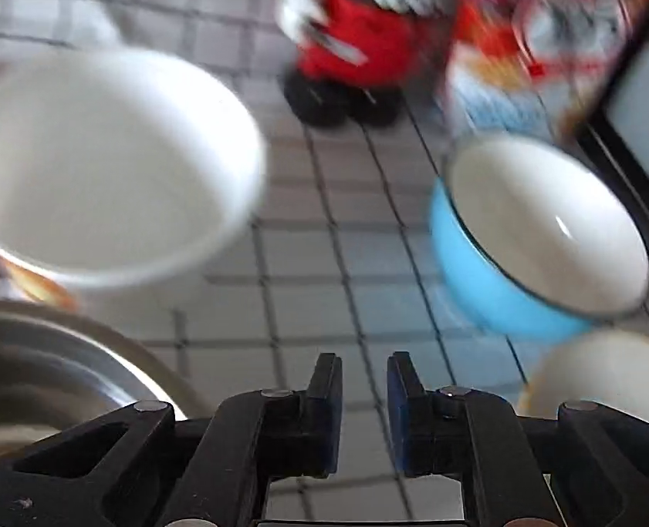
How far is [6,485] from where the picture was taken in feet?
0.22

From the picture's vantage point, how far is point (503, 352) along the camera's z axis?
34.2 cm

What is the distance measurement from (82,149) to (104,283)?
0.11 meters

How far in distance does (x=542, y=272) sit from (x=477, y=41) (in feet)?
0.52

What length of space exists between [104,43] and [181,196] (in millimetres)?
142

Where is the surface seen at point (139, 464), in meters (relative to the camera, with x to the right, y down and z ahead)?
(-0.027, 0.030, 0.079)

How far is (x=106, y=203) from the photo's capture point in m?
0.30

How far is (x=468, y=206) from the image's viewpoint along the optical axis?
338 millimetres

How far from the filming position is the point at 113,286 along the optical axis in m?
0.21

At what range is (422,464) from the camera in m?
0.10

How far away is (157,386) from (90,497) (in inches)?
5.55

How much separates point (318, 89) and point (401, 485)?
0.28 m

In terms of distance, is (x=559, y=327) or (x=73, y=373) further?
(x=559, y=327)

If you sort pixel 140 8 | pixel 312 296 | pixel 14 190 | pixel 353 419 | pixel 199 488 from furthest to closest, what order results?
pixel 140 8 > pixel 312 296 > pixel 353 419 > pixel 14 190 > pixel 199 488

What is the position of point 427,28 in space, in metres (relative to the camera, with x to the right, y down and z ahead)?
(0.066, -0.153, 0.351)

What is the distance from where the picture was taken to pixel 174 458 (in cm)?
9.2

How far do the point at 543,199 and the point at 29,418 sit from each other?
323 millimetres

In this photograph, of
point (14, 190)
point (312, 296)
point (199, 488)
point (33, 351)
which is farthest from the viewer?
point (312, 296)

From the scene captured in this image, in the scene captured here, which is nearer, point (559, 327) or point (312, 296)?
point (559, 327)

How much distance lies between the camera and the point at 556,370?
0.841ft

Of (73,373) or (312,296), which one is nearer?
(73,373)

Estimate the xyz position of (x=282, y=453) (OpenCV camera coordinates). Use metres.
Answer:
(-0.008, 0.034, 0.098)

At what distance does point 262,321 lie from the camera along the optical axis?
1.019ft
